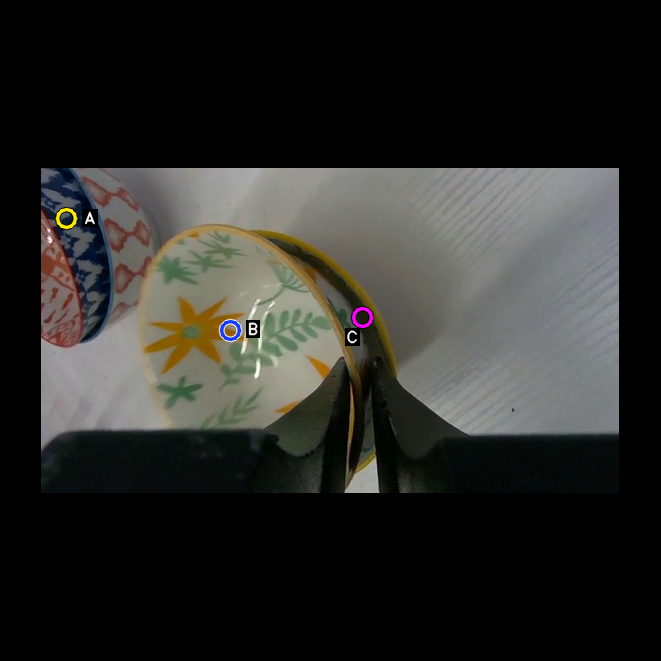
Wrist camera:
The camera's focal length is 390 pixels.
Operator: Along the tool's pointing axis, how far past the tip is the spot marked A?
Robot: 2.8 inches
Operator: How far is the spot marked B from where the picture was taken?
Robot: 8.0 inches
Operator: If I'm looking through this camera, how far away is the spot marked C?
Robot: 6.0 inches
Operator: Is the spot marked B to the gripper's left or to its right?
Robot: left
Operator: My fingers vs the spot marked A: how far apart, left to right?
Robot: left by 5.6 inches
